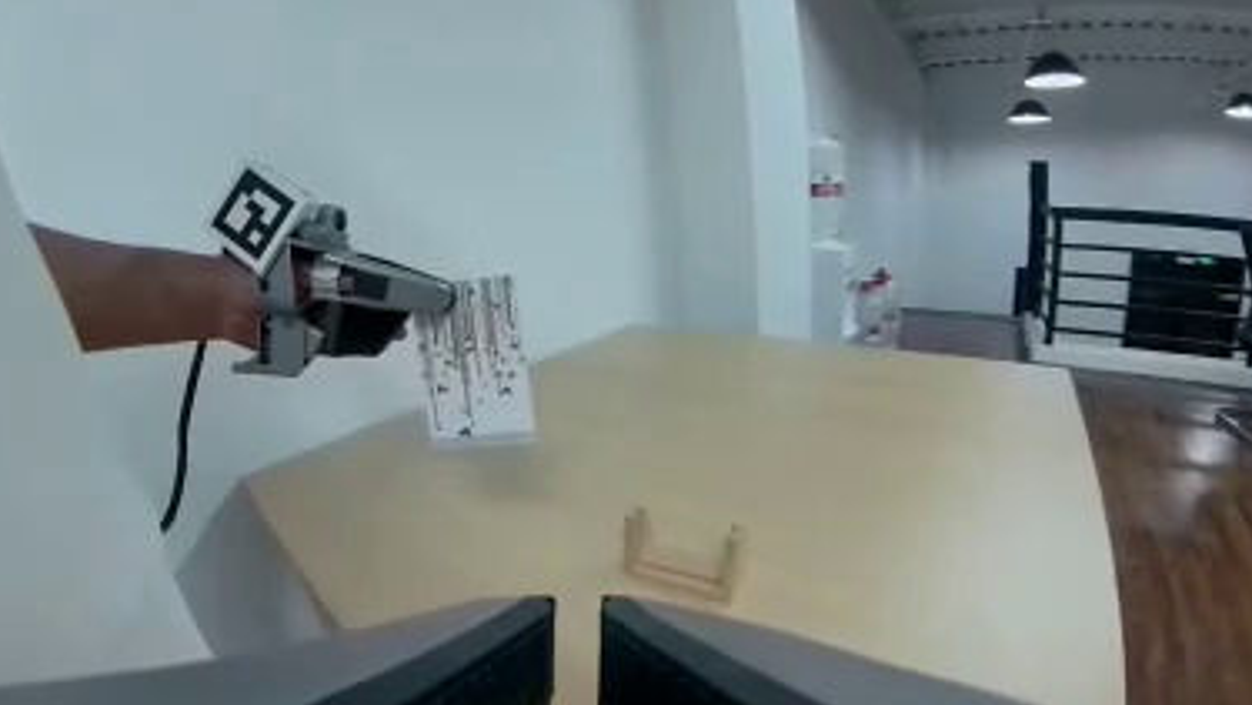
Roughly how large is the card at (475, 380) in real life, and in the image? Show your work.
True size ≈ 12.7 cm
Opposite edges: (461, 285), (485, 444)
Apparent size = √((485 − 461)² + (444 − 285)²) = 161 px
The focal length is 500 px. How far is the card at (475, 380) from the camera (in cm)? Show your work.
Distance = focal length × true size ÷ apparent size = 500 × 12.7 ÷ 161 = 39.4 cm
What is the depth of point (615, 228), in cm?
126.0
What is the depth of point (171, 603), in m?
0.594
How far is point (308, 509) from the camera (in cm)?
57.4
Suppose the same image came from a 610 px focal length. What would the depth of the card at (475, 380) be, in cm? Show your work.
Distance = focal length × true size ÷ apparent size = 610 × 12.7 ÷ 161 = 48.1 cm
